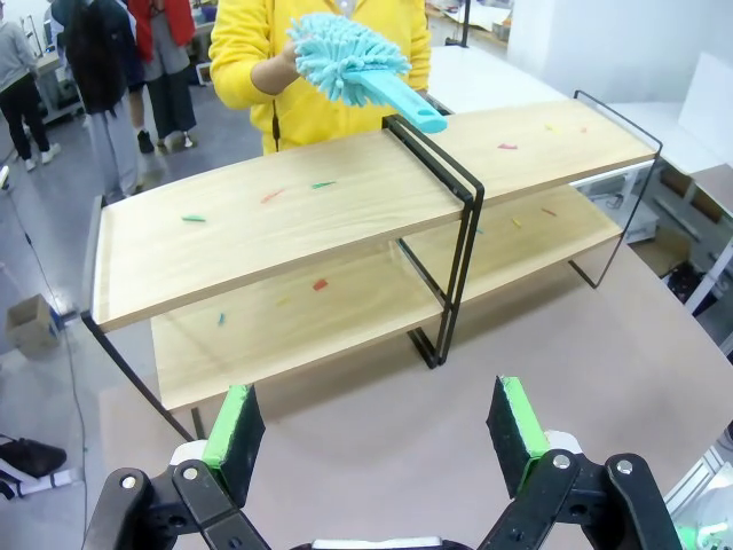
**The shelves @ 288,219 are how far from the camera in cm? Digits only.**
42.0

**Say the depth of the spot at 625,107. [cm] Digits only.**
165.2

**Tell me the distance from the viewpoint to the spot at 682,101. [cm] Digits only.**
204.8

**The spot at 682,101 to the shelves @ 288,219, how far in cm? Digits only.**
297.6

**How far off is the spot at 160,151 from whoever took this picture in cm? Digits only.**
279.5

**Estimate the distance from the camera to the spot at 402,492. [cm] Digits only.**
54.9

